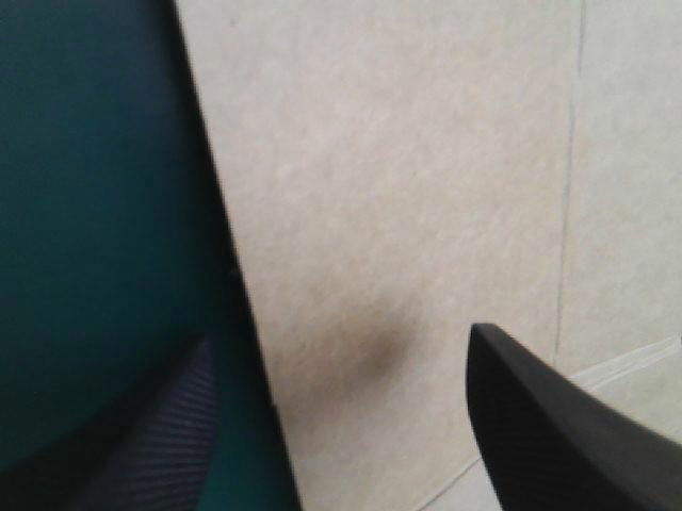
Query: In terms of depth, which comes first from the camera: the surface at [588, 415] or the surface at [677, 327]? Return JSON.
Result: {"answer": "surface at [588, 415]"}
Query: What's the depth of the surface at [528, 15] in this frame? Measure in inches. Return JSON.
Result: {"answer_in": 5.4}
Query: Can you tell if the surface at [521, 169] is more than 10 inches away from the camera? Return JSON.
Result: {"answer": false}
Query: What's nearer the camera in this picture, the surface at [624, 64] or the surface at [615, 416]? Return JSON.
Result: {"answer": "surface at [615, 416]"}
Query: Kindly provide the distance between the surface at [624, 64] and the surface at [528, 15]. Measure in inches. Return JSON.
Result: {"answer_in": 1.7}
Query: Estimate the real-world distance between the surface at [677, 327] and the surface at [588, 415]. Measure in inches. Return JSON.
Result: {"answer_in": 6.7}
Query: Camera distance of the surface at [607, 169]? Measure in inches. Return JSON.
Result: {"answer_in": 6.8}
